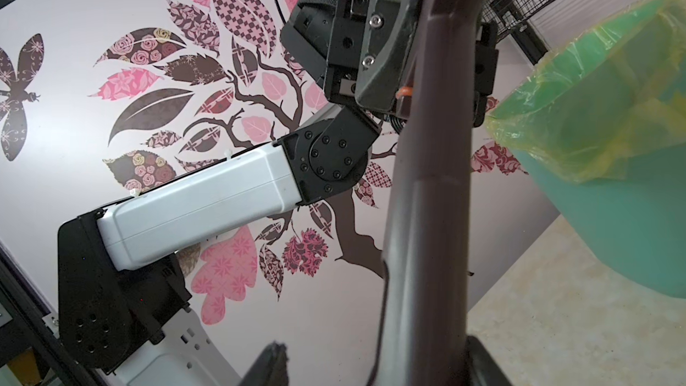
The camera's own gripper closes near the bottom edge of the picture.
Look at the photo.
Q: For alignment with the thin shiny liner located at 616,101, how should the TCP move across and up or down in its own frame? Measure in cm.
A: 24.4 cm right / 3.8 cm down
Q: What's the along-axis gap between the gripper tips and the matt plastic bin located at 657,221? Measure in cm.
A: 24.3 cm
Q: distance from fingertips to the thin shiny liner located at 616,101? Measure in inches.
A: 14.6 in
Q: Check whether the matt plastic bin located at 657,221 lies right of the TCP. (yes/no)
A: Yes
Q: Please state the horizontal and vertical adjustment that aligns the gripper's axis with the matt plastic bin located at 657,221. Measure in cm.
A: 30.0 cm right / 14.8 cm down
